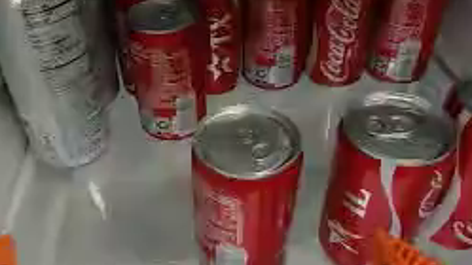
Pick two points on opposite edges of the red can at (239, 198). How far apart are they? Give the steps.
Actual size: about 5.2 cm
Edge pixels: (194, 198), (296, 198)
Size in the image = 296 - 194 = 102 px
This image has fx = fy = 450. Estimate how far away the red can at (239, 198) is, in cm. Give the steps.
Distance from the camera = focal length * actual size / size in the image = 450 * 5.2 / 102 = 22.9 cm
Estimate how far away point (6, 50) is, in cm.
29.0
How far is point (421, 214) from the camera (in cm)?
23.9
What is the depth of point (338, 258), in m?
0.273
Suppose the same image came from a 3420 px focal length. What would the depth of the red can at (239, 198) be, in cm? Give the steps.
Distance from the camera = focal length * actual size / size in the image = 3420 * 5.2 / 102 = 174.4 cm
